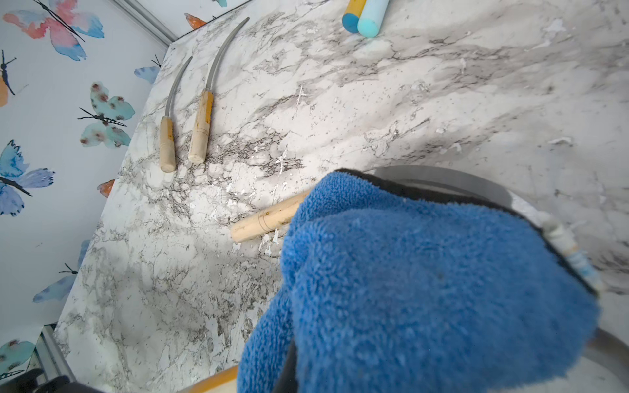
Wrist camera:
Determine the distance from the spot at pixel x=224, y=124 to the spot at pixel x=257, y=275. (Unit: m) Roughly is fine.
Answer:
The distance is about 0.24 m.
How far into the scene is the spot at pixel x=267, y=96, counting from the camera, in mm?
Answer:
It's roughly 324 mm from the lens.
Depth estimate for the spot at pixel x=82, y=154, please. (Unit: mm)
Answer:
The spot at pixel x=82, y=154 sits about 519 mm away.
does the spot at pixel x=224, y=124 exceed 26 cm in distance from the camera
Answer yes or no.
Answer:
Yes
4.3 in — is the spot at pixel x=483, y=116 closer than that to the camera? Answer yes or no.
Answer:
No
